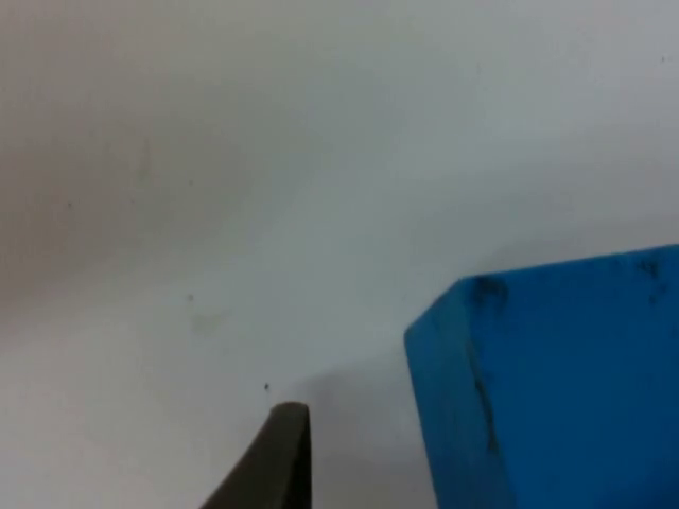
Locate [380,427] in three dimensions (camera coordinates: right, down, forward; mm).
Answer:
(9, 34, 140)

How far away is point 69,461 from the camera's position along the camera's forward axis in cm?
13.2

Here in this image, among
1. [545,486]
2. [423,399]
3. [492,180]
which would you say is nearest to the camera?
[545,486]

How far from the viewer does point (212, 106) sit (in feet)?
0.516

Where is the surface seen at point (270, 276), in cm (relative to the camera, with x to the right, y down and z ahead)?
(-1.6, 0.1, 14.7)

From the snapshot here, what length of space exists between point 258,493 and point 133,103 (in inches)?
4.22

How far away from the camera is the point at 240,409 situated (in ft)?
0.453

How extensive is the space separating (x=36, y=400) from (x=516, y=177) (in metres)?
0.120

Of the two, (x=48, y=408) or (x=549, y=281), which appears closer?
(x=549, y=281)

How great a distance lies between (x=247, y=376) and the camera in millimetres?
140

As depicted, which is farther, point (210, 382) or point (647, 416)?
point (210, 382)

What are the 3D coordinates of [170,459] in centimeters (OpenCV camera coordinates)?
(-3.5, 3.8, 13.4)

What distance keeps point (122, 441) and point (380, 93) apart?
0.331 feet

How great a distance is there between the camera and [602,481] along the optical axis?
9.2 centimetres

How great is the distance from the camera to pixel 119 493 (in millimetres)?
131

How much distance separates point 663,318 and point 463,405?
3.3cm

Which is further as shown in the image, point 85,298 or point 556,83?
point 556,83

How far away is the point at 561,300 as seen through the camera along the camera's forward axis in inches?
3.92

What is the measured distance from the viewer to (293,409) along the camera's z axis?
0.367 feet

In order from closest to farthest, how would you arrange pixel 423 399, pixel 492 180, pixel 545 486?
pixel 545 486
pixel 423 399
pixel 492 180

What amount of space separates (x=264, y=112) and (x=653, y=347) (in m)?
0.102

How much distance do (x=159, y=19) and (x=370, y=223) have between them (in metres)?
0.074

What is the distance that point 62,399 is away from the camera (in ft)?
0.443
